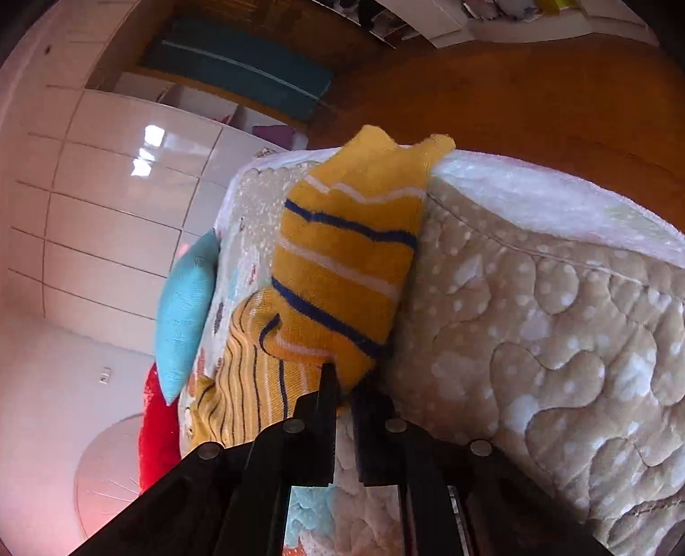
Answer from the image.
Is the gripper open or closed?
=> The gripper is almost fully closed.
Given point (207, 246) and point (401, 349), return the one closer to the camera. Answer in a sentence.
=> It looks like point (401, 349) is nearer.
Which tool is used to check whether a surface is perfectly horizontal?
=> A spirit level
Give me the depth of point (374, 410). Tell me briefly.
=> Somewhere near 3.3 inches.
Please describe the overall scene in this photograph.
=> The photograph shows a tilted view of a bedroom in which a yellow striped knitted garment lies on a beige quilted bed cover. A turquoise cushion and a red item rest further along the bed, near a wall of glossy pale panels. A brown floor and shelves holding assorted items are visible in the background.
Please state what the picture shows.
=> The picture shows a yellow striped knitted garment lying on a bed, with dark gripper fingers in the foreground.
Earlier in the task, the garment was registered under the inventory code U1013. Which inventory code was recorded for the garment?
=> The garment was recorded under the inventory code U1013.
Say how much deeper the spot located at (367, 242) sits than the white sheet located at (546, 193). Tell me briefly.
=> Roughly 1.8 inches farther from the camera.
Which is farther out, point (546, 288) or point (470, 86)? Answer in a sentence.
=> Point (470, 86) is the more distant one.
